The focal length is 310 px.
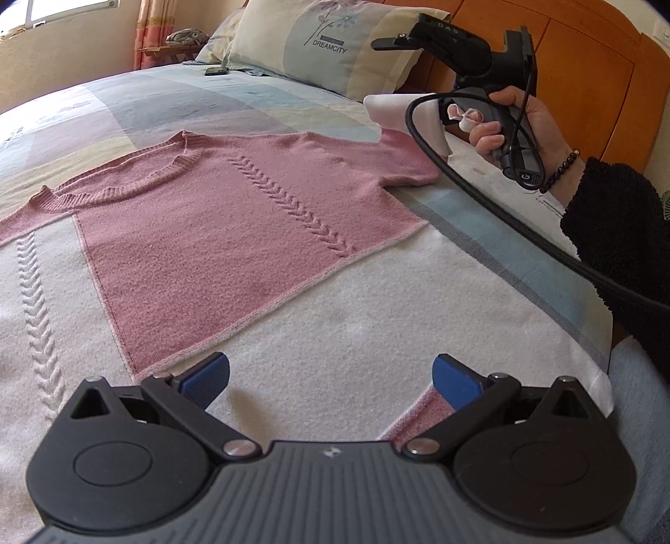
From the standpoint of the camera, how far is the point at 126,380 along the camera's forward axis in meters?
0.14

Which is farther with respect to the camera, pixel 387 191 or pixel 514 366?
pixel 387 191

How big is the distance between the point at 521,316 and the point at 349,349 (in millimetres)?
168

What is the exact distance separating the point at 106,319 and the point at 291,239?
0.15 m

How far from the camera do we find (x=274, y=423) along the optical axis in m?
0.14

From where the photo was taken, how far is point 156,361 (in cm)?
14.9

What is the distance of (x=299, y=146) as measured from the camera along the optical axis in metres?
0.38

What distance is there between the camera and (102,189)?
0.25m

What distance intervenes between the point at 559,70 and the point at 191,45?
168.2 centimetres

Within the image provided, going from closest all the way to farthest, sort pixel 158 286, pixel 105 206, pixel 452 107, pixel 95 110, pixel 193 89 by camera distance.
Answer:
pixel 158 286
pixel 105 206
pixel 452 107
pixel 95 110
pixel 193 89

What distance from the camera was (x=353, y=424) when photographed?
15.0 cm

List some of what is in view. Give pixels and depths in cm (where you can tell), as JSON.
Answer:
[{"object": "wooden headboard", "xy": [586, 62]}, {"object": "bed", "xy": [523, 260], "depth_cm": 32.2}, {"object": "white sleeve", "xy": [401, 112]}]

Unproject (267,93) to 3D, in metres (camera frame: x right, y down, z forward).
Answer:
(-0.151, -0.440, 0.621)

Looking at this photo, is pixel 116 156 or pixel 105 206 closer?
pixel 105 206

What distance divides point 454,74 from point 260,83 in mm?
536

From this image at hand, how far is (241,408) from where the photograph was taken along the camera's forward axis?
14.4 cm

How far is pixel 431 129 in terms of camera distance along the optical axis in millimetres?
346

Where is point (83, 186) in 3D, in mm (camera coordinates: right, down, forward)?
(-268, -104, 245)
